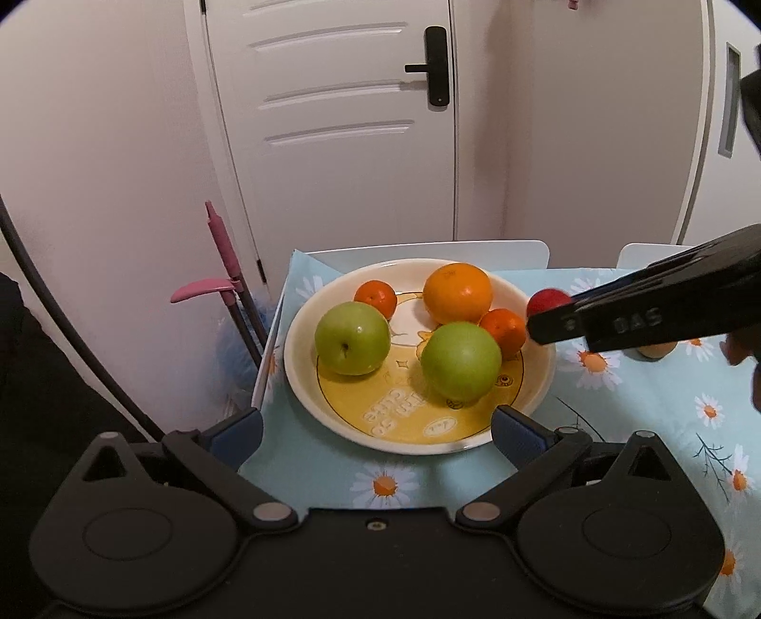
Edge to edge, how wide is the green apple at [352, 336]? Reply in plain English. The width of the green apple at [352, 336] is 5.1 cm.
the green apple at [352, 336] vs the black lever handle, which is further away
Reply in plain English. Of the pair the green apple at [352, 336] and the black lever handle, the one farther out is the black lever handle.
